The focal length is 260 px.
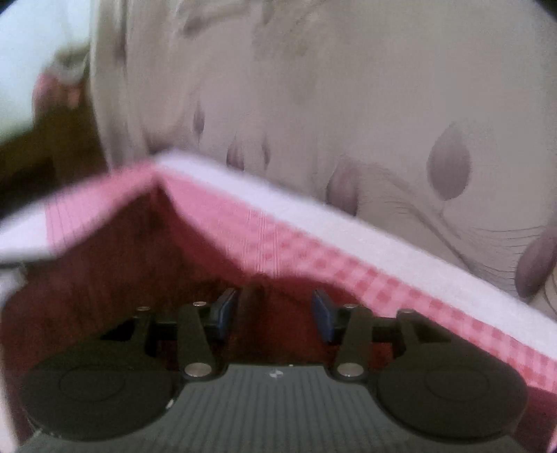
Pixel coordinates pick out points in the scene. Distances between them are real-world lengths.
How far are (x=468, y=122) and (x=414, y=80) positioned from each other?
74 millimetres

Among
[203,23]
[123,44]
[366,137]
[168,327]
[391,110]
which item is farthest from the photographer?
[123,44]

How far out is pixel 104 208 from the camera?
41.0 cm

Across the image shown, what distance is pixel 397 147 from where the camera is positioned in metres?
0.275

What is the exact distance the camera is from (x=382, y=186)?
313mm

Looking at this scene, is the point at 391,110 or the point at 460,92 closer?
the point at 460,92

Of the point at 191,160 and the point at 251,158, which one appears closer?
the point at 251,158

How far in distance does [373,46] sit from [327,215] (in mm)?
240

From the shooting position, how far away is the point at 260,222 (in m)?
0.357

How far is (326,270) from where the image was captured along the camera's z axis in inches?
10.85

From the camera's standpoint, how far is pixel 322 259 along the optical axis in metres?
0.292

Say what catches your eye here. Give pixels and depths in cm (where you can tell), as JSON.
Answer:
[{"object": "checked cloth", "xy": [278, 240], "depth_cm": 32.3}, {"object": "dark red garment", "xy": [115, 279]}]

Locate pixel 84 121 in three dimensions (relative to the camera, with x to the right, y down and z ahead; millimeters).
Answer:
(-763, -444, 761)

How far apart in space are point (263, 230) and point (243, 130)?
208 millimetres

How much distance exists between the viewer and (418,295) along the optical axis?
0.235 m

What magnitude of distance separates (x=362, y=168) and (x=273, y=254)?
16.2cm

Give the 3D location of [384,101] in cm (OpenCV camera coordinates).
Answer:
(12.8, -15.3, 25.7)

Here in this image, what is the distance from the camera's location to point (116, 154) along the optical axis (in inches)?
35.31
